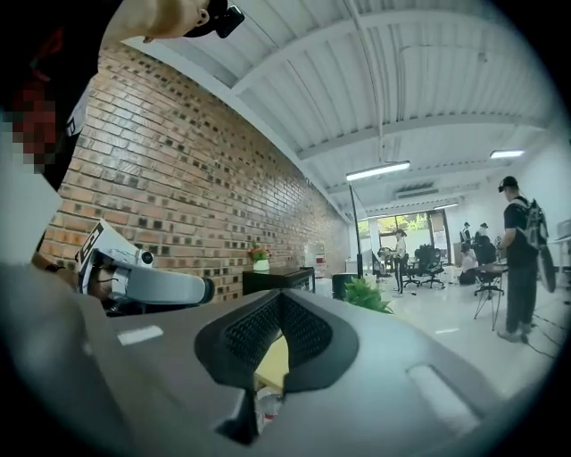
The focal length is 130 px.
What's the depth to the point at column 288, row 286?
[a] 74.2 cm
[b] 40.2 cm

[a] 74.2 cm

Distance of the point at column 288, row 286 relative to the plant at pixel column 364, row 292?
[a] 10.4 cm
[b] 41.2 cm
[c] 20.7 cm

[b] 41.2 cm

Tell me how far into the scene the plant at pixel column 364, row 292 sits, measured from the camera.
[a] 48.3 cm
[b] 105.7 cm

[a] 48.3 cm

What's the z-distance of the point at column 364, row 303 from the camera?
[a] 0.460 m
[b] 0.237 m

[a] 0.460 m

